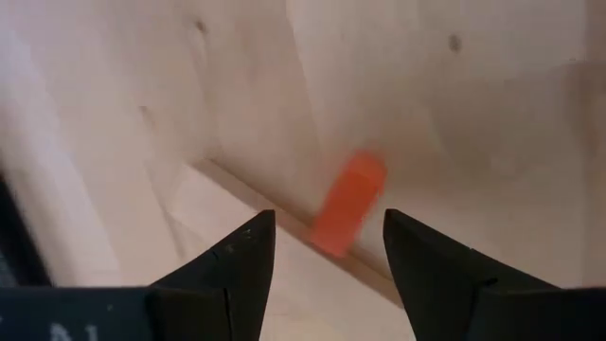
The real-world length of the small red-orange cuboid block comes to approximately 4.6 cm.
